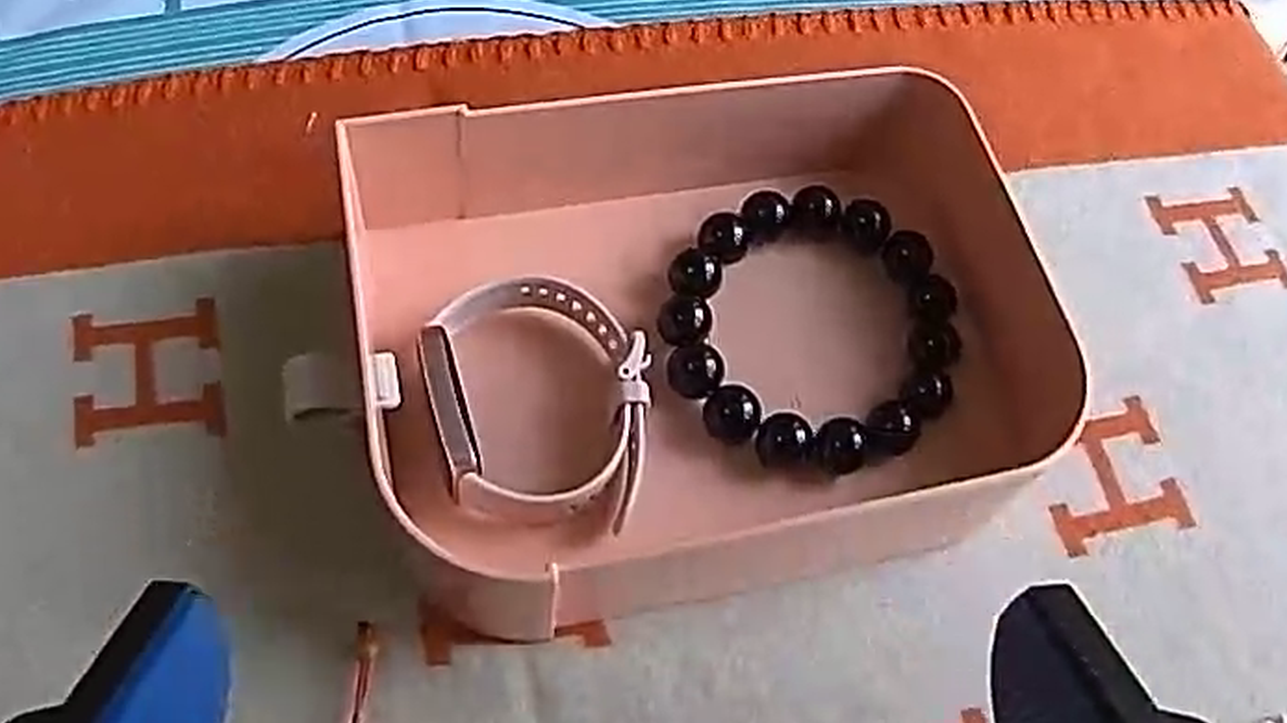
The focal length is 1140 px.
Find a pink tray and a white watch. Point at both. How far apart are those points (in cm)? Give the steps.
Pink tray: at (586, 193), depth ≈ 32.9 cm
White watch: at (535, 293), depth ≈ 31.0 cm
Difference across the image ≈ 3.2 cm
Depth difference = 32.9 − 31.0 = 1.9 cm
Straight-line distance = √(difference across the image² + depth difference²) = √(3.2² + 1.9²) = 3.7 cm
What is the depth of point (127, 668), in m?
0.10
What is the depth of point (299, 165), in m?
0.35
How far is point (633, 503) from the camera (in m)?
0.28
